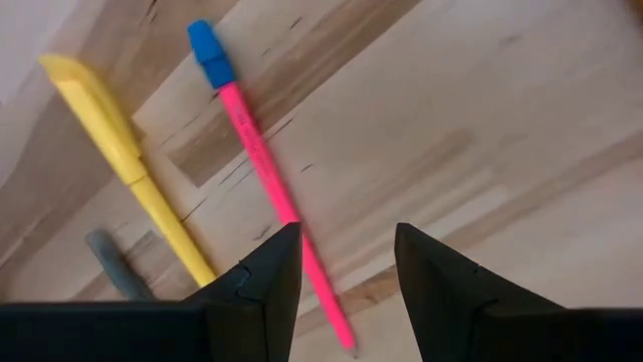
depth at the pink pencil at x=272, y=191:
14.5 cm
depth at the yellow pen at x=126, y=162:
14.4 cm
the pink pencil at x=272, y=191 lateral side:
left
